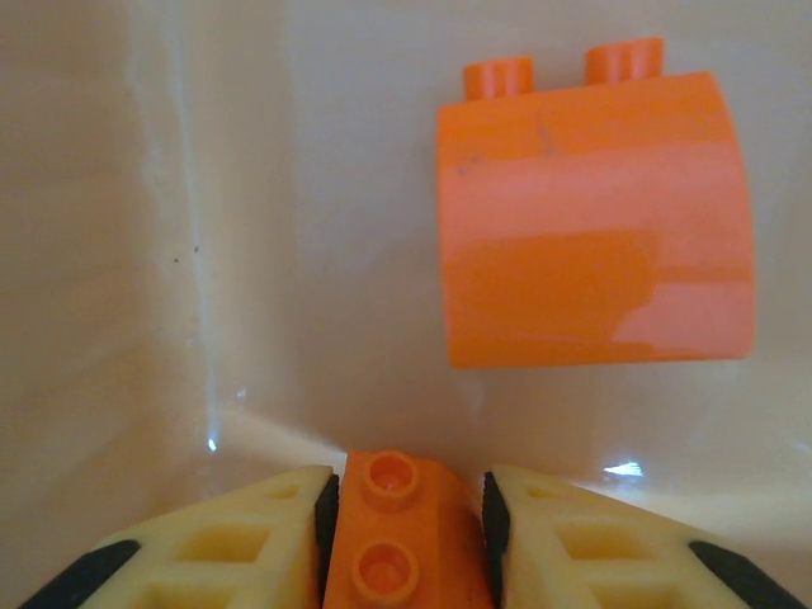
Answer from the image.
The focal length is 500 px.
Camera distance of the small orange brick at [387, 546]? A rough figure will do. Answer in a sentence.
In this image, the depth of the small orange brick at [387, 546] is roughly 70 millimeters.
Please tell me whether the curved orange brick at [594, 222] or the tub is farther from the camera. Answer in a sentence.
Seen from the camera, of the curved orange brick at [594, 222] and the tub the further one is the tub.
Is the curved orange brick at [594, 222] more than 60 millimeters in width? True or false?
false
